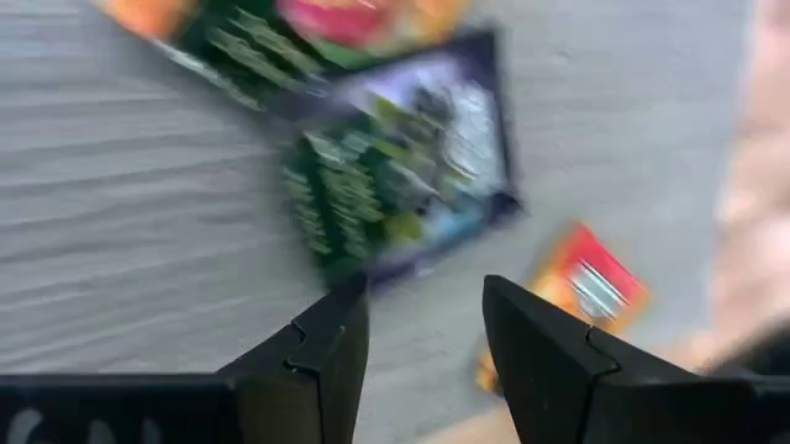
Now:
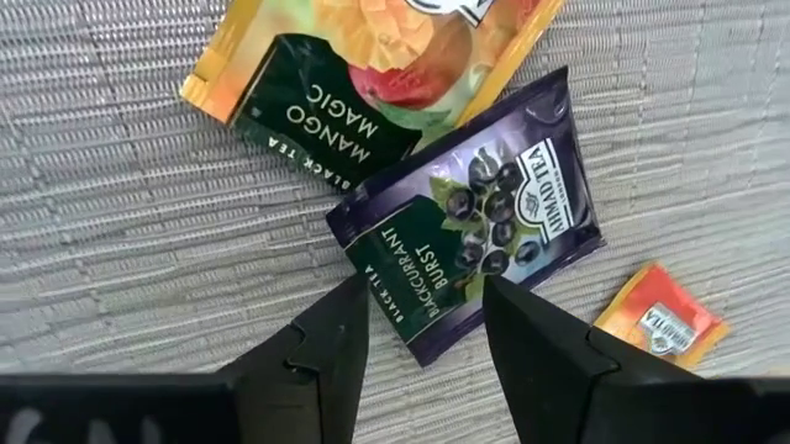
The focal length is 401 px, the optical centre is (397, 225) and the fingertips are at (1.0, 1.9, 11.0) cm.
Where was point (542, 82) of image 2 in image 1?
[473, 39]
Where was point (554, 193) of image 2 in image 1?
[486, 143]
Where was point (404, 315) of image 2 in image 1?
[333, 247]
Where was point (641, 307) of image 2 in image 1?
[571, 270]
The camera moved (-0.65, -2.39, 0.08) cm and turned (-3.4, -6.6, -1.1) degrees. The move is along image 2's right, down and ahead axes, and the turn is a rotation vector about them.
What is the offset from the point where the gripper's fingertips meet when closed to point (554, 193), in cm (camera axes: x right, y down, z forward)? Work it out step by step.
Match in image 1: (486, 143)
Lens distortion: small
With the camera's turn undone = (486, 143) rotated by (3.4, 6.6, 1.1) degrees = (540, 117)
Shift in y = 117 − 193 = -76 px
Pixels from centre = 117 − 225 = -108 px
Depth = (focal length × move down − pixels from centre × move ahead) ÷ shift = (401 × (-2.39) − (-108) × 0.08) ÷ (-76) = (-958.39 − (-8.64)) ÷ (-76) = -949.75 ÷ (-76) = 12.5 cm
Right of the camera = (x − centre x) × depth ÷ focal length = (554 − 397) × 12.5 ÷ 401 = 4.9 cm
Down from the camera = (y − centre y) × depth ÷ focal length = (193 − 225) × 12.5 ÷ 401 = -1.0 cm
Offset = (right, down, depth) − fingertips = (4.9, -1.0, 12.5) − (1.0, 1.9, 11.0) = (3.9, -2.9, 1.5) cm
Between the fingers? no
